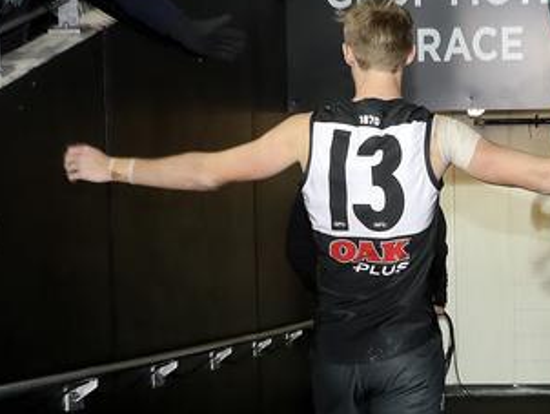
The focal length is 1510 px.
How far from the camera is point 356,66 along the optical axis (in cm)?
391

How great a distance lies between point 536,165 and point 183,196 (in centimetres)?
273

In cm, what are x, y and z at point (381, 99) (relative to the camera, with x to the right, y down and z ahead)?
(27, -28, 387)

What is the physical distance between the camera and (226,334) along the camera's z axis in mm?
6960

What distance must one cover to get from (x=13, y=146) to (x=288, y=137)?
95cm

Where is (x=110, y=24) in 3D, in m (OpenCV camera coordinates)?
(-0.58, -0.64, 5.39)

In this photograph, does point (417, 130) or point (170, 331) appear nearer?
point (417, 130)

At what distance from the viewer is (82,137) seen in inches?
199

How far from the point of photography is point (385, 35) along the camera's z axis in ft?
12.6

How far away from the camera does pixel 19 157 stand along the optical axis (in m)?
4.47

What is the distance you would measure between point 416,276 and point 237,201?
350 centimetres

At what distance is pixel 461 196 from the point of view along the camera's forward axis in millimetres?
12372

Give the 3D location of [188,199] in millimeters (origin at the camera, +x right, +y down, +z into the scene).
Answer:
(-360, -30, 6340)

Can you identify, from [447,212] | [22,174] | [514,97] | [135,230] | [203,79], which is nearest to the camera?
[22,174]

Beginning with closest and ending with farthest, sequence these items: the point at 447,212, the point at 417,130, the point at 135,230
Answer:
1. the point at 417,130
2. the point at 135,230
3. the point at 447,212

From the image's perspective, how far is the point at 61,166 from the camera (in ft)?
15.8

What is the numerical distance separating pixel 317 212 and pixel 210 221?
287 centimetres

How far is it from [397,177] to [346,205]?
0.15m

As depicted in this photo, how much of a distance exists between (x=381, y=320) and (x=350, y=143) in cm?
47

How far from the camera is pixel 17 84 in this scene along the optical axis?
177 inches

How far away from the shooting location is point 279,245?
27.2ft

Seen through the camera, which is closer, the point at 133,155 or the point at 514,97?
the point at 133,155

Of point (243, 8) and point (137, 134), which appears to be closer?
point (137, 134)
